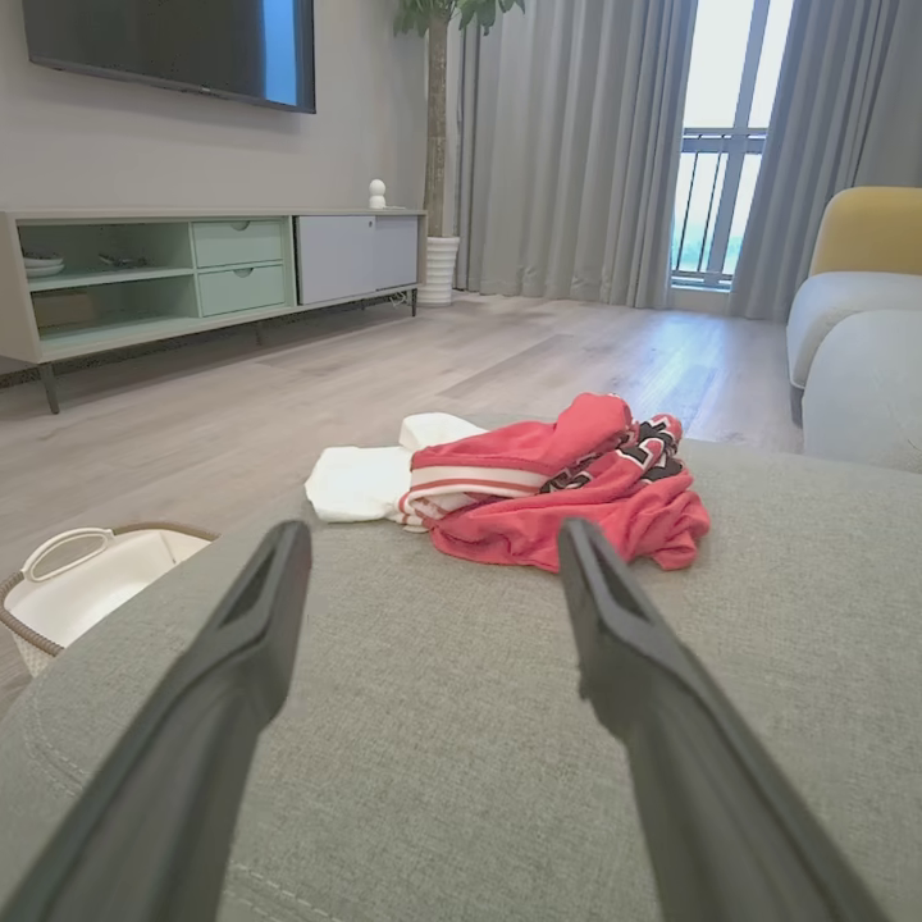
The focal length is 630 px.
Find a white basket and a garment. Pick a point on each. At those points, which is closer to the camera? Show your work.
White basket: at (51, 603), depth: about 74.6 cm
Garment: at (587, 465), depth: about 36.2 cm
Comparison: 36.2 < 74.6
Closer to the camera: garment
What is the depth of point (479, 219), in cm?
392.9
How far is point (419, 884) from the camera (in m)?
0.20
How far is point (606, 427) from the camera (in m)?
0.36
